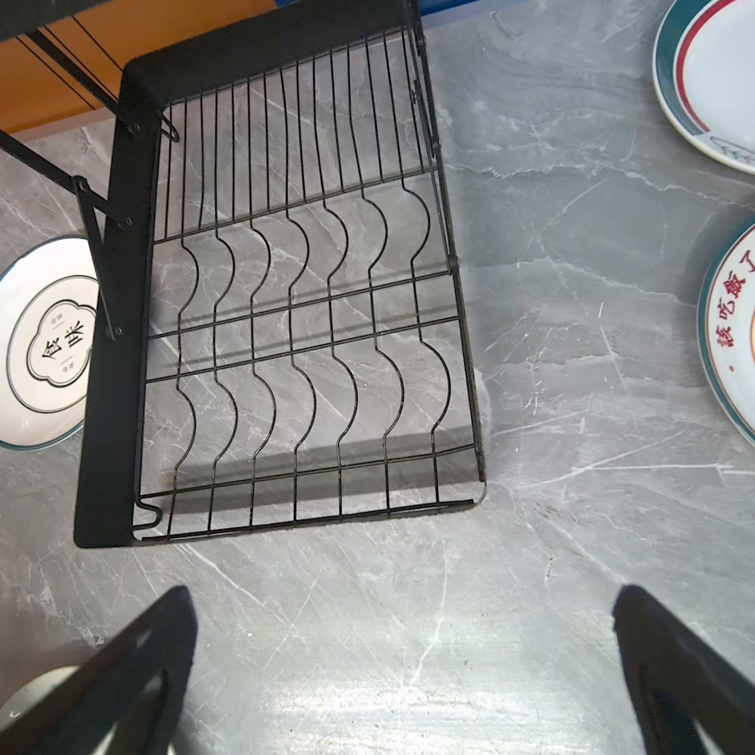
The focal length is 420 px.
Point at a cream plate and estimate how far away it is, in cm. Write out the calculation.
Location: (34, 326)
Edges: (16, 448), (42, 244)
Apparent size = √((42 − 16)² + (448 − 244)²) = 206 px
Real size ≈ 19.5 cm
Distance from the camera = focal length × real size ÷ apparent size = 420 × 19.5 ÷ 206 = 39.8 cm
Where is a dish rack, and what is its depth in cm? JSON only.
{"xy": [282, 397], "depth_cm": 36.3}
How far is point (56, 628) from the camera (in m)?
0.364
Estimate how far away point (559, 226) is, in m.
0.346
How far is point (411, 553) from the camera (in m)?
0.314
